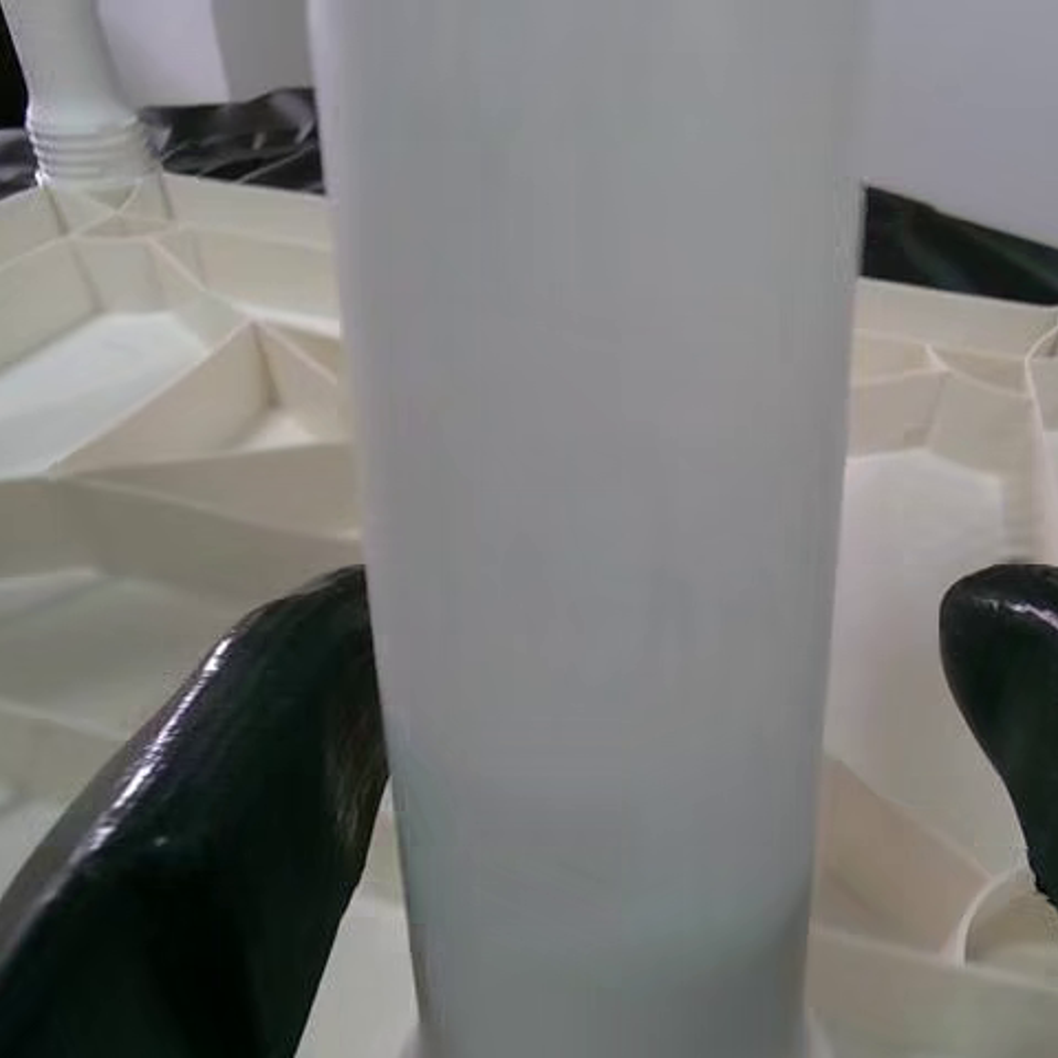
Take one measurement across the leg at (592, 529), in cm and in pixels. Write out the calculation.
Physical span ≈ 3.6 cm
Opposite edges: (366, 529), (838, 529)
Span in pixels = 838 − 366 = 472 px
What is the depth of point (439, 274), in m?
0.058
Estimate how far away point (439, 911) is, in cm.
7.2
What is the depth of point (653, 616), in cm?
6.1
